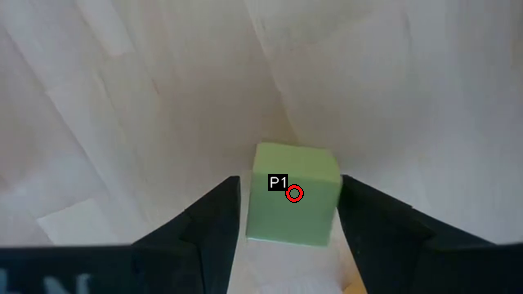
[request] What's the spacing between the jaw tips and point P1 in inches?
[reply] 0.6 in
